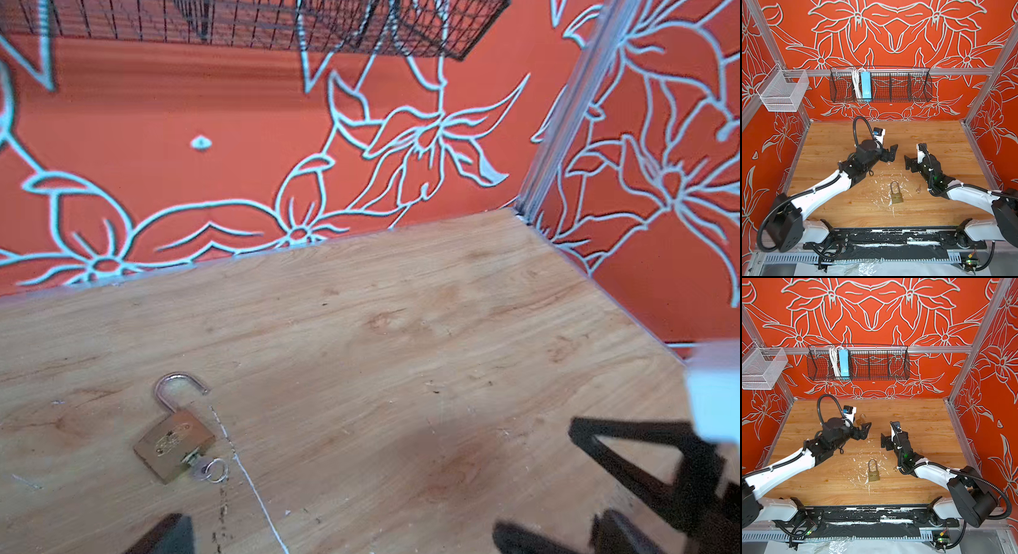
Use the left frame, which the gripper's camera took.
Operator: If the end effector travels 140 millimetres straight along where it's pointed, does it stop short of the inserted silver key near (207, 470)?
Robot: yes
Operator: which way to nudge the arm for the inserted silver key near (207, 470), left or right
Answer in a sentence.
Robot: With respect to the fingers, the inserted silver key near (207, 470) is located on the left.
